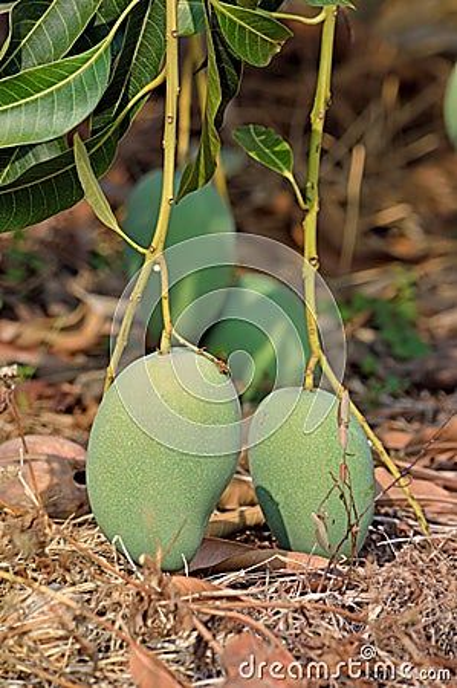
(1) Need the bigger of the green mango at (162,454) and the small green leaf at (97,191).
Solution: The green mango is bigger.
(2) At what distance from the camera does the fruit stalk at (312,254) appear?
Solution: Depth: 909 millimeters.
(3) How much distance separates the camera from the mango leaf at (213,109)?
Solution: Roughly 879 millimeters from the viewpoint.
